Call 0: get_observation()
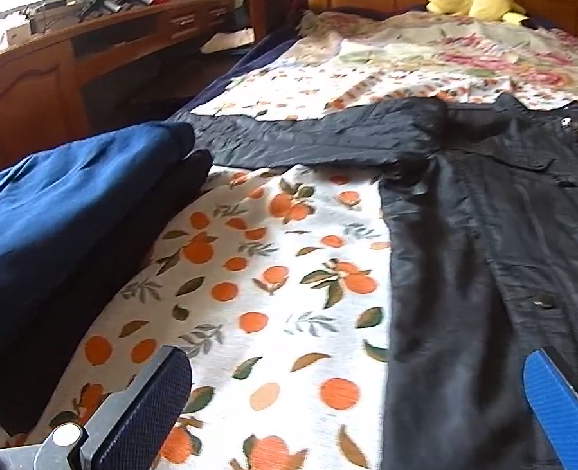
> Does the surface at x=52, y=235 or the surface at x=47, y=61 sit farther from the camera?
the surface at x=47, y=61
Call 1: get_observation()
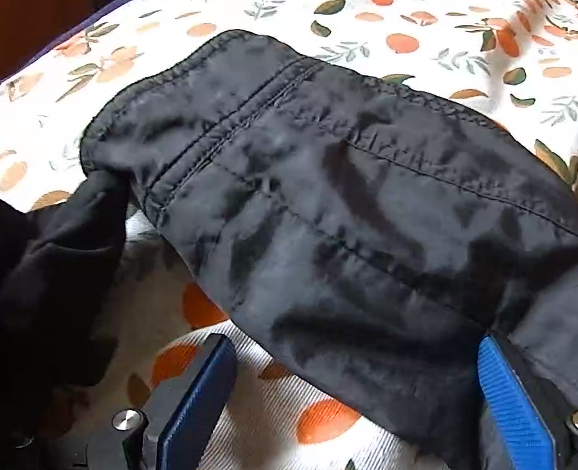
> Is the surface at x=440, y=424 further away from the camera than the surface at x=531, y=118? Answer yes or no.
no
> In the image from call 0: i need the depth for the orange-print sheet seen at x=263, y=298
10.4in
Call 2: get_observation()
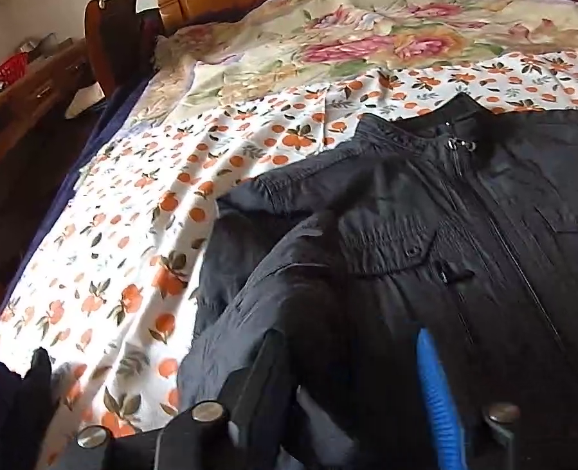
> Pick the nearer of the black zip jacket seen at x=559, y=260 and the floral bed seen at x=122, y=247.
the black zip jacket
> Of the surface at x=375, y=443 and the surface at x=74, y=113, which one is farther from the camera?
the surface at x=74, y=113
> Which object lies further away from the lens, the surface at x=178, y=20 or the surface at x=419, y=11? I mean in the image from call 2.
the surface at x=178, y=20
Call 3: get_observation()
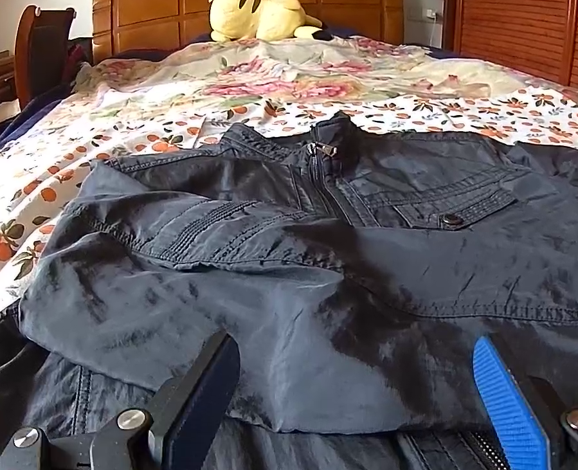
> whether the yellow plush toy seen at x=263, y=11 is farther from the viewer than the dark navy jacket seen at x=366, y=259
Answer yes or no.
yes
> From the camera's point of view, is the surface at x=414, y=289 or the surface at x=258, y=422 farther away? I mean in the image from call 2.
the surface at x=414, y=289
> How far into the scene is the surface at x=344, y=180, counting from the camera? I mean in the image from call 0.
15.6in
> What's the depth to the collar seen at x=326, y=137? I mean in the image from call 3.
16.2in
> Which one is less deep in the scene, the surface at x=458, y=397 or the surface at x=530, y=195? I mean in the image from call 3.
the surface at x=458, y=397
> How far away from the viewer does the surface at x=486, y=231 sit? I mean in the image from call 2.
12.6in
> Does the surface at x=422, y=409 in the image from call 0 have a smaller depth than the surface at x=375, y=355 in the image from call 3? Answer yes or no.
yes
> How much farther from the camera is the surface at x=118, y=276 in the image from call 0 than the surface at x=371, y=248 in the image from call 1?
7.1in
